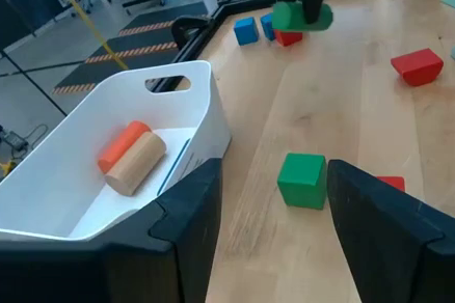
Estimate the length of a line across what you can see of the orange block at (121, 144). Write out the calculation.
Actual span ≈ 6.2 cm
Endpoints: (99, 165), (144, 123)
Span in pixels = √((144 - 99)² + (165 - 123)²) = 62 px
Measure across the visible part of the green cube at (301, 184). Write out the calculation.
Actual span ≈ 4.1 cm
Endpoints: (301, 207), (303, 153)
Span in pixels = √((303 - 301)² + (207 - 153)²) = 54 px
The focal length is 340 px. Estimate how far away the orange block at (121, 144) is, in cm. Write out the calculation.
Distance = focal length · actual span / span in pixels = 340 · 6.2 / 62 = 34.0 cm
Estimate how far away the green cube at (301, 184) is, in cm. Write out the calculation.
Distance = focal length · actual span / span in pixels = 340 · 4.1 / 54 = 25.8 cm
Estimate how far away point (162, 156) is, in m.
0.355
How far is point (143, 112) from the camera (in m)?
0.384
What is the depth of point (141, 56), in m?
2.927
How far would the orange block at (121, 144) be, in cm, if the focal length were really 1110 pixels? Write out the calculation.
Distance = focal length · actual span / span in pixels = 1110 · 6.2 / 62 = 111.0 cm
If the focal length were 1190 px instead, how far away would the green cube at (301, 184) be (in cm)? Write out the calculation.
Distance = focal length · actual span / span in pixels = 1190 · 4.1 / 54 = 90.4 cm
